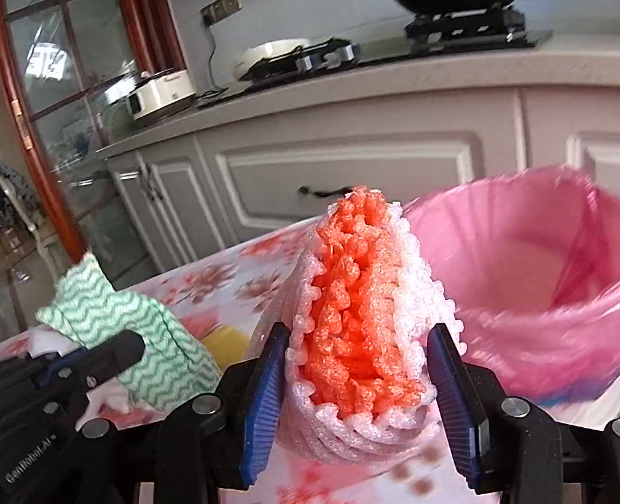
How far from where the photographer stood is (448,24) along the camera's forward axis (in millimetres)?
574

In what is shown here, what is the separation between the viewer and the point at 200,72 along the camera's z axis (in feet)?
5.192

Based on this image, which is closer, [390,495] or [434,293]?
[434,293]

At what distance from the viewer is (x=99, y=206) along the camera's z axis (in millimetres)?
1573

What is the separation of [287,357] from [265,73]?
3.044 ft

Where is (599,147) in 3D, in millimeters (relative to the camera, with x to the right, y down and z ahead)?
(362, -132, 363)

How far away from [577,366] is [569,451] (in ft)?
0.707

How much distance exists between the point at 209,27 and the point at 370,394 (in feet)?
5.570

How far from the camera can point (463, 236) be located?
408 millimetres

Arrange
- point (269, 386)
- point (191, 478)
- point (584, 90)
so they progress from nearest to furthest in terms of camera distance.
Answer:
1. point (191, 478)
2. point (269, 386)
3. point (584, 90)

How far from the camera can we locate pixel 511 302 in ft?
1.396

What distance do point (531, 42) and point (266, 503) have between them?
0.581 metres

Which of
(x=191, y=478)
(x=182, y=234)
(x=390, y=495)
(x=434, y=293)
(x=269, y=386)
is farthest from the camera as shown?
(x=182, y=234)

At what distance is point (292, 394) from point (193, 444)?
0.043 metres

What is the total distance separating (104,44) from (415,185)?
167.6 cm

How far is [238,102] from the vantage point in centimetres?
68.4

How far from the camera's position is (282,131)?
0.686 m

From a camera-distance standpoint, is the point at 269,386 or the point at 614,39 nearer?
the point at 269,386

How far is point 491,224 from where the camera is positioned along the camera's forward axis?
40.1 cm

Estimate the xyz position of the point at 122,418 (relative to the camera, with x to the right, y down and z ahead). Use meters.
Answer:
(-0.199, 0.171, 0.332)

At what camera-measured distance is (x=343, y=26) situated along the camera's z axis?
3.466 ft

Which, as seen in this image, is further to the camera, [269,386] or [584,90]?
[584,90]

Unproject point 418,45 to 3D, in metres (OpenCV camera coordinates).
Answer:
(0.192, -0.381, 0.604)
